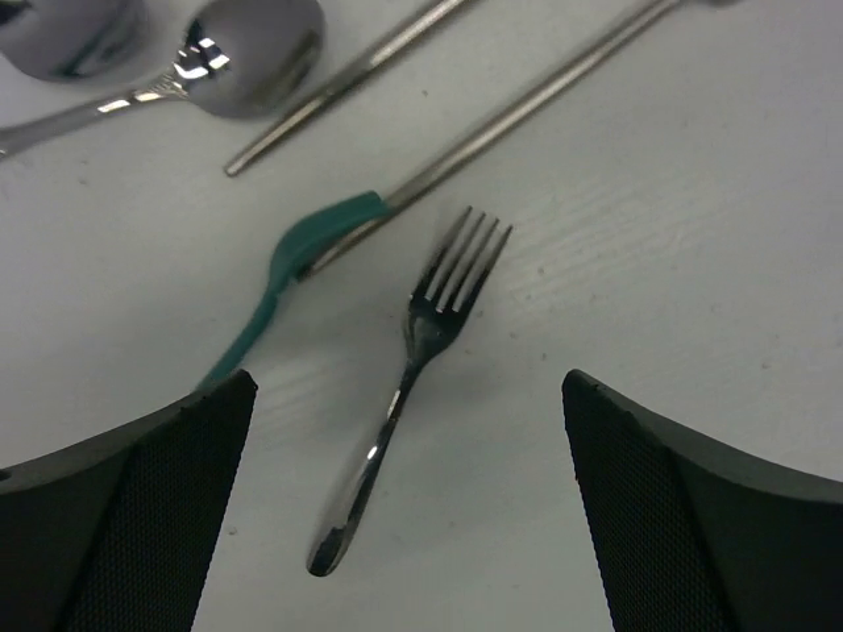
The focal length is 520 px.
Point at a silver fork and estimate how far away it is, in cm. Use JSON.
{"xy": [457, 270], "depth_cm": 18.9}
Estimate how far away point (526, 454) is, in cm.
21.3
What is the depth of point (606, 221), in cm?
19.1
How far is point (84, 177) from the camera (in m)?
0.172
